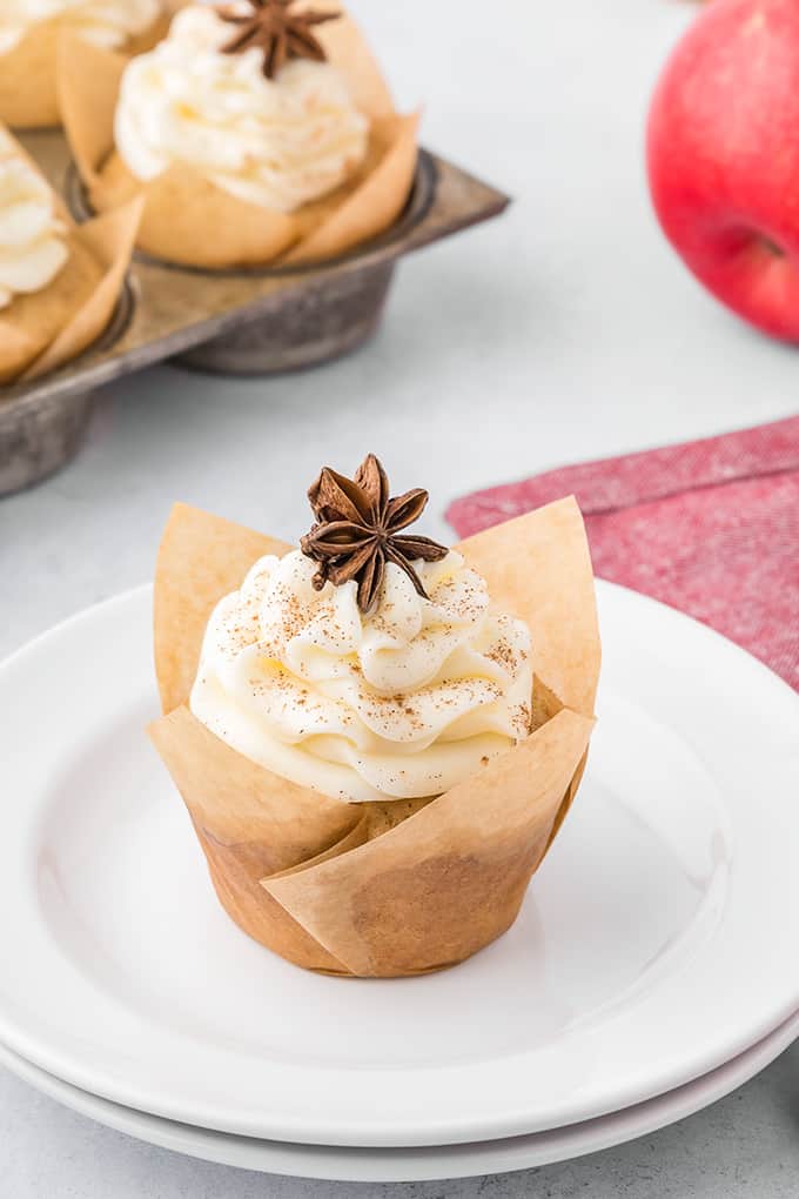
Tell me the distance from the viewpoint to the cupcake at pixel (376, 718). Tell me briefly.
The cupcake at pixel (376, 718) is at a depth of 0.420 metres.
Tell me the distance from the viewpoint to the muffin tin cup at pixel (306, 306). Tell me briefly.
The muffin tin cup at pixel (306, 306) is at a depth of 0.649 metres.
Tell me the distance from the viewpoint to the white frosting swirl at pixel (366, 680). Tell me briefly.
The white frosting swirl at pixel (366, 680) is at a depth of 0.424 metres.
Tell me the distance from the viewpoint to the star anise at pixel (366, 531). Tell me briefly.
The star anise at pixel (366, 531) is at a depth of 0.427 metres.
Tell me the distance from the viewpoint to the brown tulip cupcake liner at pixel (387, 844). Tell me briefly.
The brown tulip cupcake liner at pixel (387, 844) is at a depth of 0.412 metres.
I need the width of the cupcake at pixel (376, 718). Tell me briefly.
To fit around the cupcake at pixel (376, 718), the fingers should spread 0.072 metres.
